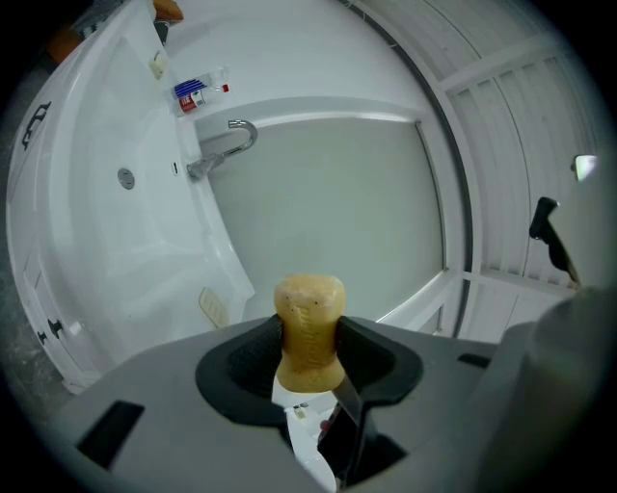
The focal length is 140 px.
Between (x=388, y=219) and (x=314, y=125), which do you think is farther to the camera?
(x=388, y=219)

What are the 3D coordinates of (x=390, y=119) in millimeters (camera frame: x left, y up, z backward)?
(-672, 1029, -868)

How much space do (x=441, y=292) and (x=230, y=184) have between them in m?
1.89

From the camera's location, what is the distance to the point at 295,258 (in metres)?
0.79

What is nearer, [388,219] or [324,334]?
[324,334]

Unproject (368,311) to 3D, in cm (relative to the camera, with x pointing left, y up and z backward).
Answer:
(-47.0, -51.5, -102.9)

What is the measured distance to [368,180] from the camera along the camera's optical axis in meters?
0.86

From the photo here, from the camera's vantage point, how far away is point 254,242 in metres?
0.71

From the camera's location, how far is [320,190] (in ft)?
2.53

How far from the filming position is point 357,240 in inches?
35.15

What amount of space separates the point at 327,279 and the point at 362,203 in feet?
2.89

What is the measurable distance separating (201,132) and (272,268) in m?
0.77

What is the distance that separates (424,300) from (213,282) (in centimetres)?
159.1

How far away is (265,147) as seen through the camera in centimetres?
64.8

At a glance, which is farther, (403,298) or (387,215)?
(403,298)

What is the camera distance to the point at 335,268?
0.88m

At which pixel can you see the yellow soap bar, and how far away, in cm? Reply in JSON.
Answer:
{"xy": [308, 322], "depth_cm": 8.5}

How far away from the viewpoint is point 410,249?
3.546 ft
